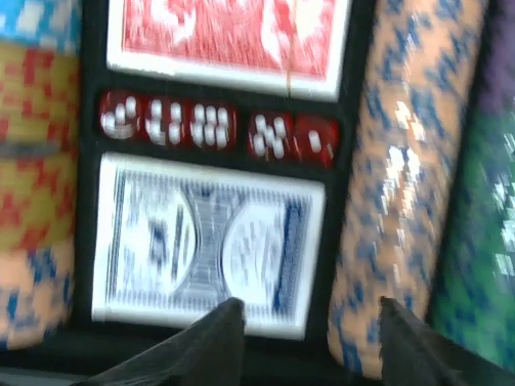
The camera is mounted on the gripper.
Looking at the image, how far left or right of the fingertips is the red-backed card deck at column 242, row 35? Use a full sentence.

Compared with the fingertips, the red-backed card deck at column 242, row 35 sits off to the side by 2.5 centimeters to the left.

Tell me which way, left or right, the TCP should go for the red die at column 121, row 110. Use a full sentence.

To bring the tool in line with the red die at column 121, row 110, nudge it left.

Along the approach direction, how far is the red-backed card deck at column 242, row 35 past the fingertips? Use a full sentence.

The axial distance from the jaws to the red-backed card deck at column 242, row 35 is 8.5 centimeters.

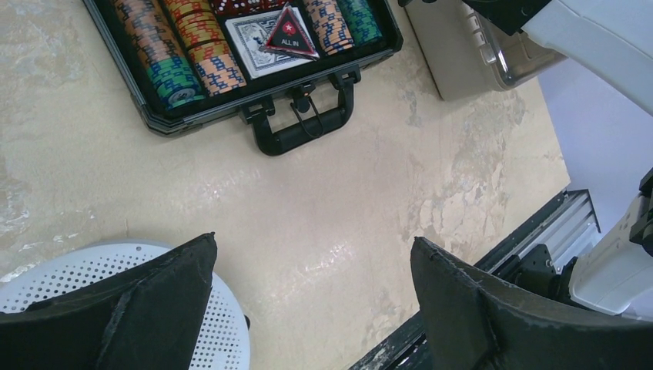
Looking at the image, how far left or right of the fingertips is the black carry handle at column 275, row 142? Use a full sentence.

Compared with the fingertips, the black carry handle at column 275, row 142 sits off to the side by 5.3 centimeters to the left.

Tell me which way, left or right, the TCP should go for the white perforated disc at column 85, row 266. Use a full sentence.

To bring the tool in line with the white perforated disc at column 85, row 266, nudge it left.

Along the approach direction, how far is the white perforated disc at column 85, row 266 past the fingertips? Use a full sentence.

The axial distance from the jaws to the white perforated disc at column 85, row 266 is 3.6 centimeters.

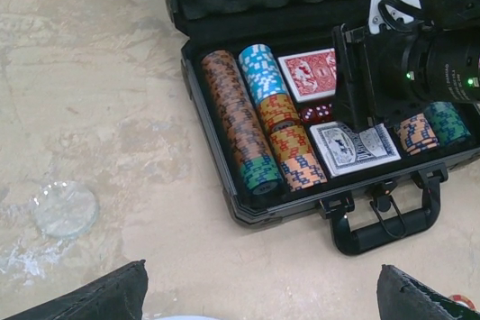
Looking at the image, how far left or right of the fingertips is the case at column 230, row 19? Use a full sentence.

Compared with the fingertips, the case at column 230, row 19 sits off to the side by 4.9 centimeters to the left.

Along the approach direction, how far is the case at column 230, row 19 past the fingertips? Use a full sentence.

The axial distance from the jaws to the case at column 230, row 19 is 36.2 centimeters.

